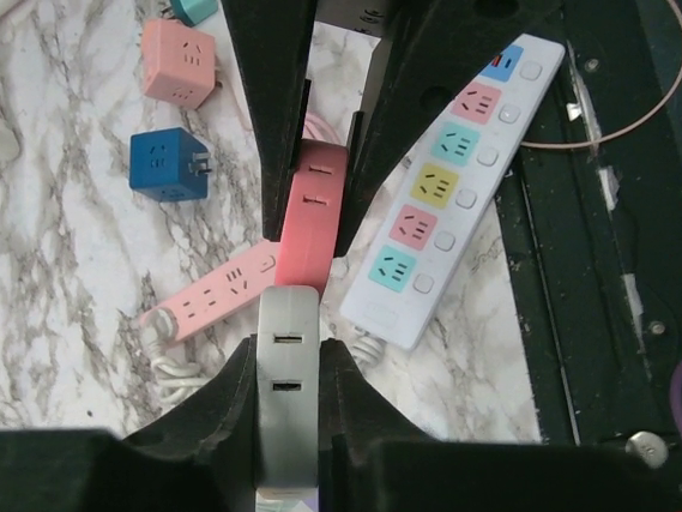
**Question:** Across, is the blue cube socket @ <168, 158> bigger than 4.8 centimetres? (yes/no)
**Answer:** Yes

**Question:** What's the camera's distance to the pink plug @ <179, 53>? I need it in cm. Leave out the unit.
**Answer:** 46.8

